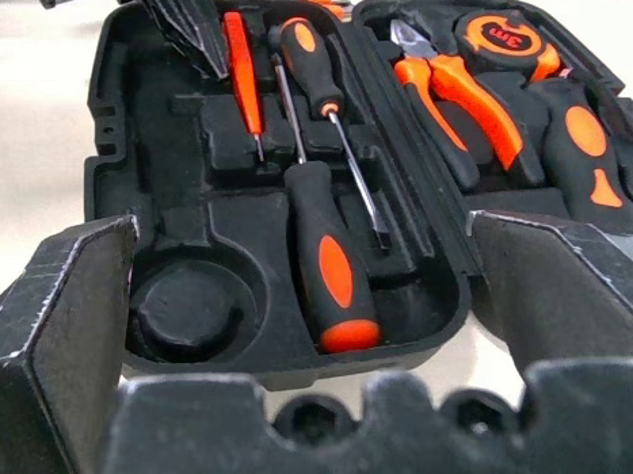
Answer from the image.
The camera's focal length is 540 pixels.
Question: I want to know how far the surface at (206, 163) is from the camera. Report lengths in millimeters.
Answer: 249 mm

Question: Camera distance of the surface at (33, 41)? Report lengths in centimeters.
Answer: 30.7 cm

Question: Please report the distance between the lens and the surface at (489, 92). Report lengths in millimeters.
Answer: 300 mm

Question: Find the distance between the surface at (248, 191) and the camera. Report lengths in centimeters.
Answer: 24.9 cm

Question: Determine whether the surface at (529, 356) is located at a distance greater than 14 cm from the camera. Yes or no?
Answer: No

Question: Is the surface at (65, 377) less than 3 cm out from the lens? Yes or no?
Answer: No

